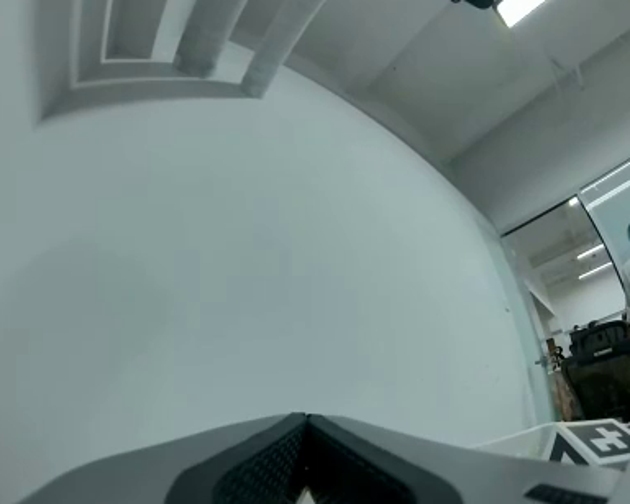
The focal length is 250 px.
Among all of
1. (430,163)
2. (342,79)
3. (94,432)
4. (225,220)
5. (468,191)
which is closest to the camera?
(94,432)

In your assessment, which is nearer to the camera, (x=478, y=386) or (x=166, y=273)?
(x=166, y=273)

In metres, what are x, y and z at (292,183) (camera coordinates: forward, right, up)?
(0.659, -0.058, 0.184)

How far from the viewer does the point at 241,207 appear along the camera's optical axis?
1.706 feet

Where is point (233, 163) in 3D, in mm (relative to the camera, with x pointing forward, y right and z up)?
(574, -190, 215)

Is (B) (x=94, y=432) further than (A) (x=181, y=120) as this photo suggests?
No

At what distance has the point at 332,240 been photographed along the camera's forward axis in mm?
633

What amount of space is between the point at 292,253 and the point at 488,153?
3.045 meters

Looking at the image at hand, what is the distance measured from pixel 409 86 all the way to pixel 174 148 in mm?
2385

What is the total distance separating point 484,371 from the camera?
2.718ft

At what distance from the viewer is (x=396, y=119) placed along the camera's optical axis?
2285mm

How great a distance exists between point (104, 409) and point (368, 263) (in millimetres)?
646

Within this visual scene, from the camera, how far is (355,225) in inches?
28.67

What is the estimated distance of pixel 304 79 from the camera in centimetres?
116.0

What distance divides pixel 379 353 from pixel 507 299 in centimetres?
159.7

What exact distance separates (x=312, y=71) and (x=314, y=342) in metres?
1.938

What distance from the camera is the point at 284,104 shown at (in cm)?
88.2

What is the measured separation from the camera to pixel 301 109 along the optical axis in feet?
3.062

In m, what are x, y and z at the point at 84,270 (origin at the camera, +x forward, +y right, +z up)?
(0.289, -0.344, -0.012)

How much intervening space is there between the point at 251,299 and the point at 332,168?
22.09 inches

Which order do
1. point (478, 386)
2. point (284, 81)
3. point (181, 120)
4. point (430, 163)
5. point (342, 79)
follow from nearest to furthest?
point (181, 120) → point (478, 386) → point (284, 81) → point (342, 79) → point (430, 163)

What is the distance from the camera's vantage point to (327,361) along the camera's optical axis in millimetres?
446

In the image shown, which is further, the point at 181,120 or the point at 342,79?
the point at 342,79
